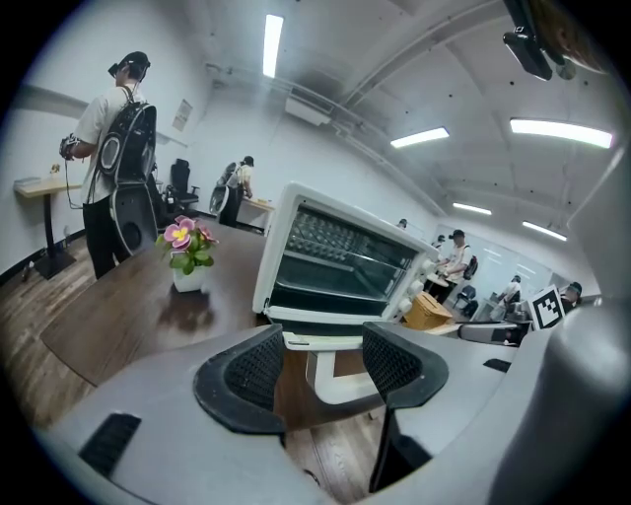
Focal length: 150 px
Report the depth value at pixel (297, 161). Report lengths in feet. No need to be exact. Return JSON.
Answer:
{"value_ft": 10}
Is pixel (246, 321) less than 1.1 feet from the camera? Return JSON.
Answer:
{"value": true}
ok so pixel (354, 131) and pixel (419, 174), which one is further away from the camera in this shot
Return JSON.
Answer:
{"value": "pixel (419, 174)"}
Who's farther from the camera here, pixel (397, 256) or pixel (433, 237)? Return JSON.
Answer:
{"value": "pixel (433, 237)"}
